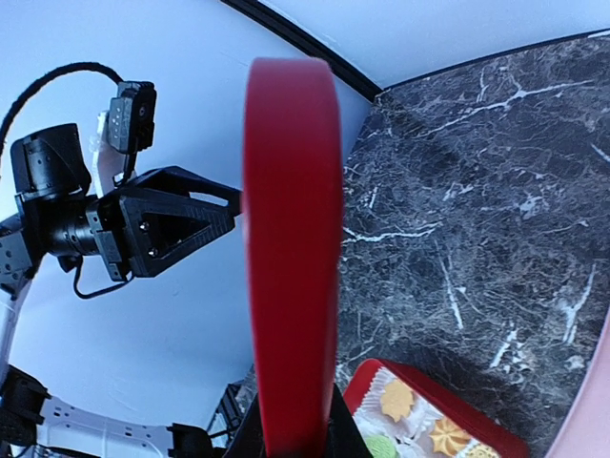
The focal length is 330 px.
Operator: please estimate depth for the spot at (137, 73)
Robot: Roughly 50.3 cm.
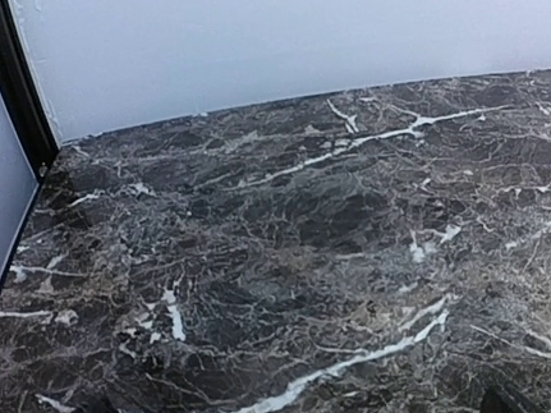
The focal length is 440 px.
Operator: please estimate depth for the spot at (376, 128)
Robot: Roughly 37.5 cm.
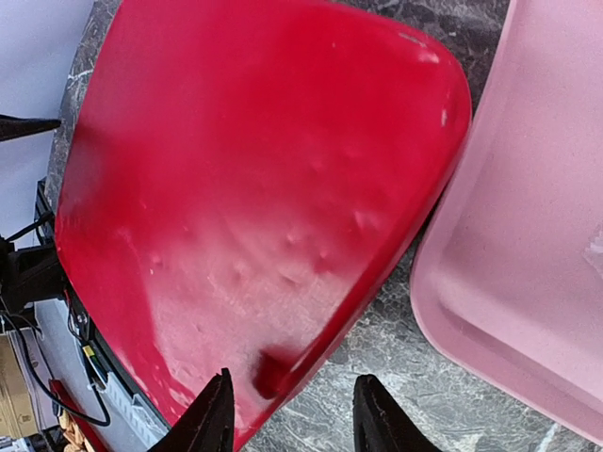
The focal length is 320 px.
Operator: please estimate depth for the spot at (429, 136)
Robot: Roughly 6.6 cm.
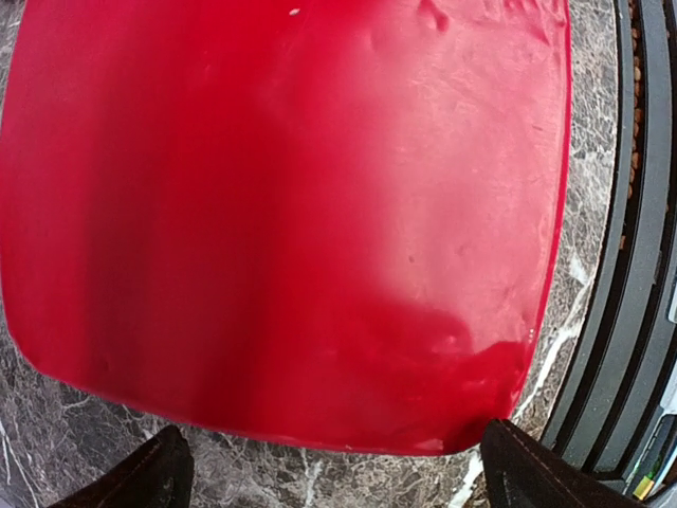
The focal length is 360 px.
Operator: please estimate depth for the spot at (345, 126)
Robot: Roughly 8.7 cm.
